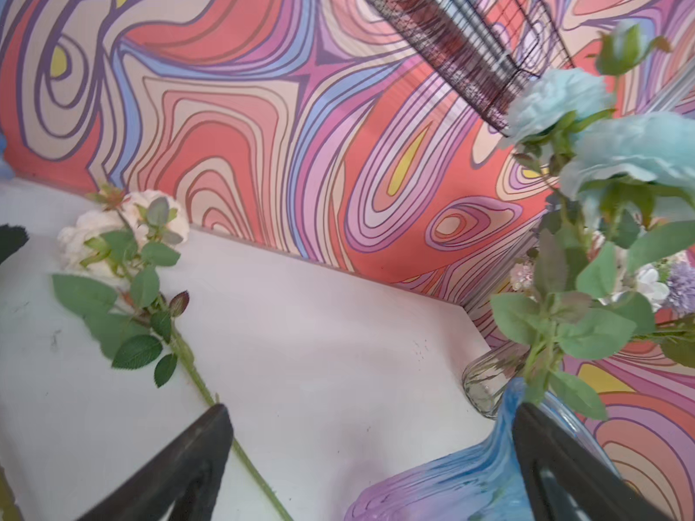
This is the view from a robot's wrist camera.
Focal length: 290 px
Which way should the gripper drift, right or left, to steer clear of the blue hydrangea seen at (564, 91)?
left
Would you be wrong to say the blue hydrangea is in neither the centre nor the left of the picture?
no
